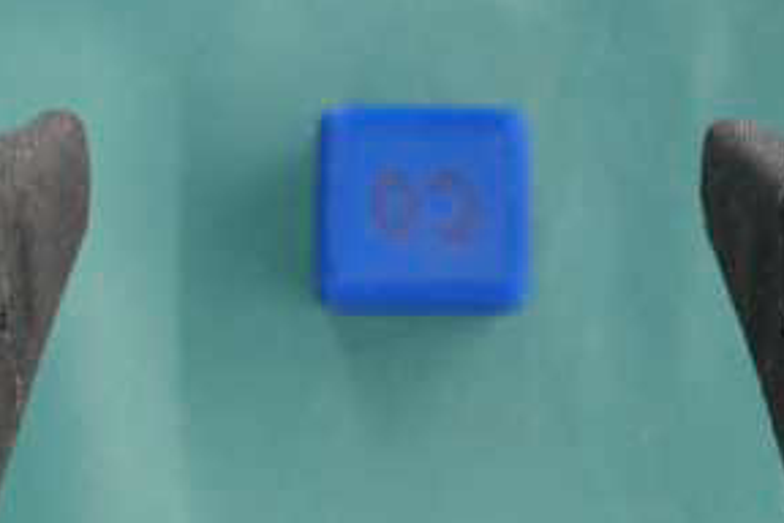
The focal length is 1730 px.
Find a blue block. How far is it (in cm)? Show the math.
Pixel: (423, 211)
Opposite edges: (317, 211), (529, 211)
Size in the image = 529 - 317 = 212 px
Physical size ≈ 3.9 cm
Distance from the camera = focal length * physical size / size in the image = 1730 * 3.9 / 212 = 31.8 cm
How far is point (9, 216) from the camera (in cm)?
14.4
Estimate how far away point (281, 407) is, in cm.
35.2
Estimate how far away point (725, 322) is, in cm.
35.6
